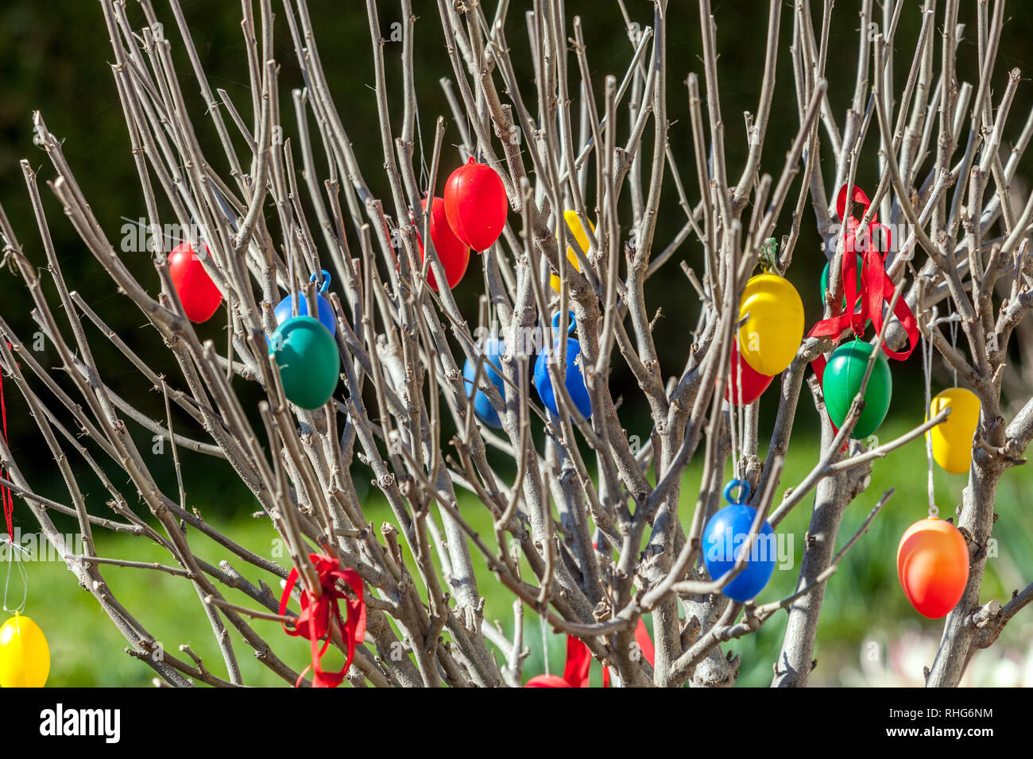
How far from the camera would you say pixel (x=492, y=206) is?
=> Maybe 0.922 m.
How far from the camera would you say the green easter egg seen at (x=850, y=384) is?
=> Maybe 0.891 m.
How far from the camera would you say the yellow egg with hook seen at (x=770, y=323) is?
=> Maybe 0.895 m.
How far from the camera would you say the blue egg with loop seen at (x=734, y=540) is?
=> Maybe 0.839 m.
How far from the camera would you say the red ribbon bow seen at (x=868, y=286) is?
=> Maybe 0.871 m.
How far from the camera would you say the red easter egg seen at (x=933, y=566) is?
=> Maybe 0.915 m.
